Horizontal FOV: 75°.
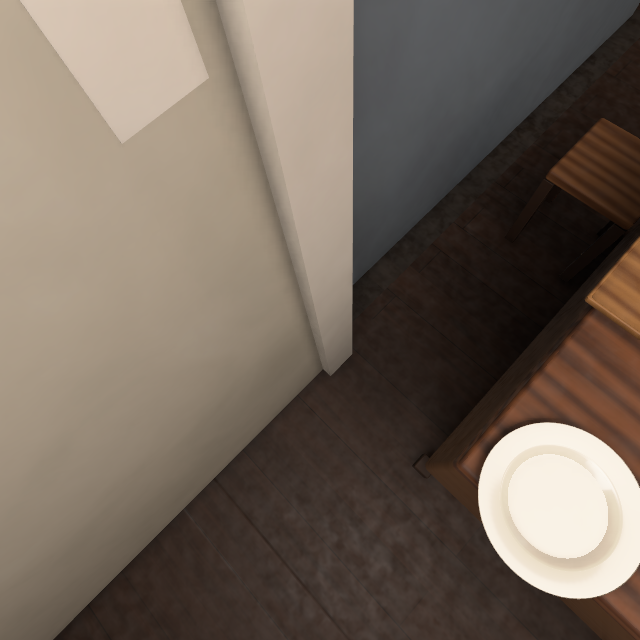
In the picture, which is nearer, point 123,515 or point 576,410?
point 576,410

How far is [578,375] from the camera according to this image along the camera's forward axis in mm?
697

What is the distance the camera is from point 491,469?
0.643 meters

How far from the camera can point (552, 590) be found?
585 mm

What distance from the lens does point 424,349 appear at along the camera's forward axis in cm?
160.6

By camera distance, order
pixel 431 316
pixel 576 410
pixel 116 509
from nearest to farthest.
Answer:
pixel 576 410 < pixel 116 509 < pixel 431 316

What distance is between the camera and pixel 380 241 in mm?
1597

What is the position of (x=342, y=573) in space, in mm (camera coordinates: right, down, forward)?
(74, 837, 1376)

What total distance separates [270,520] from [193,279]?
1.147m

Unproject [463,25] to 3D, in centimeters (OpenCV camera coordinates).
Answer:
(33.3, -68.4, 96.9)

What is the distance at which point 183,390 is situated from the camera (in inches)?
31.59

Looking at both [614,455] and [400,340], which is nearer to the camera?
[614,455]

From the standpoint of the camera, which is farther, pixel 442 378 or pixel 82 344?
pixel 442 378

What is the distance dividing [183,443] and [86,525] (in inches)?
9.95

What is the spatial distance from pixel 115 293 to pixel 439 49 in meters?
0.919

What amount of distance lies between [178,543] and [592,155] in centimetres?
189.6

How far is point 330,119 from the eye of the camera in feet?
1.612

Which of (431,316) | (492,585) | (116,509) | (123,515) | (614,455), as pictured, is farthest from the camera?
(431,316)

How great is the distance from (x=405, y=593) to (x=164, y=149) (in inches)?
57.97

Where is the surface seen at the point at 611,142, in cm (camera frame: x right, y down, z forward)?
(95.3, -58.0, 136.3)

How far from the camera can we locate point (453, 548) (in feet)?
4.519

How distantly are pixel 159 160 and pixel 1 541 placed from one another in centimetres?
69.0

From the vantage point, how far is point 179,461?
3.546 ft
